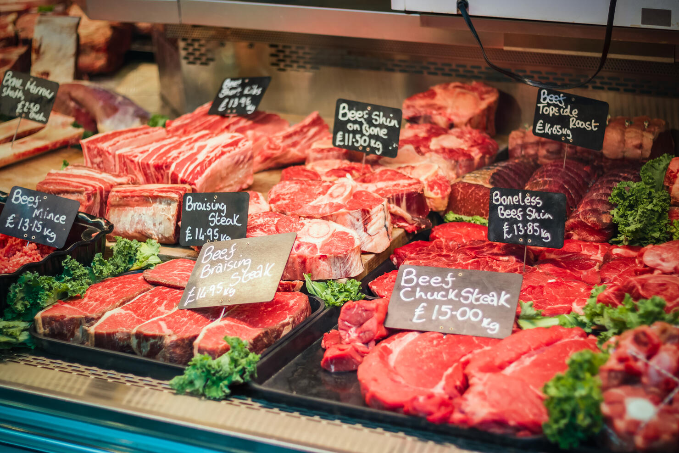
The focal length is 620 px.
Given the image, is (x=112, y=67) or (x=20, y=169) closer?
(x=20, y=169)

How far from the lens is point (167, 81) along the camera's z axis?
5340 millimetres

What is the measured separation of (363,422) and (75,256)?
1.69 meters

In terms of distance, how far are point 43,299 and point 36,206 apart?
2.13 ft

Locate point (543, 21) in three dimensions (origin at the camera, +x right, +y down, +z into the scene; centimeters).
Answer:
(95, -96, 290)

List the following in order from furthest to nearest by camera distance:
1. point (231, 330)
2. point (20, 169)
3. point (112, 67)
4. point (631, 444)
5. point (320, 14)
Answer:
point (112, 67)
point (20, 169)
point (320, 14)
point (231, 330)
point (631, 444)

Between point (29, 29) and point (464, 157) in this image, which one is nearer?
point (464, 157)

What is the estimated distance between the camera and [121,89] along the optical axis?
5.61 metres

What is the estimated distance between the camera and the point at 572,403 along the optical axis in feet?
5.84

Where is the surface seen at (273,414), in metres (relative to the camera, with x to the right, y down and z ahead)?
(-0.23, 0.64, 2.14)

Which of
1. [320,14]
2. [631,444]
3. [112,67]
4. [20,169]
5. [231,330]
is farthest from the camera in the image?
[112,67]

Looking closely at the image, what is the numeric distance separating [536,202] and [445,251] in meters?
0.57

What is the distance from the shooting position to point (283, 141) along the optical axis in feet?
14.2

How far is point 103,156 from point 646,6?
3.09 metres

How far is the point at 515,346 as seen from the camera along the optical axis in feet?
7.21

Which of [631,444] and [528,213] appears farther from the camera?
[528,213]

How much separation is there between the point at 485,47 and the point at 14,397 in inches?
127

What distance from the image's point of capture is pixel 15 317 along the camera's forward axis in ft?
8.98

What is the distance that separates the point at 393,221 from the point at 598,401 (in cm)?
183

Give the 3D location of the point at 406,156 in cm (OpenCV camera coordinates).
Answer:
(43, -45, 401)

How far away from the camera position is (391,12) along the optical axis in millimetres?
3521

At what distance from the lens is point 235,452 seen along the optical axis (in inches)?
80.2

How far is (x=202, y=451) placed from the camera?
2.07 meters
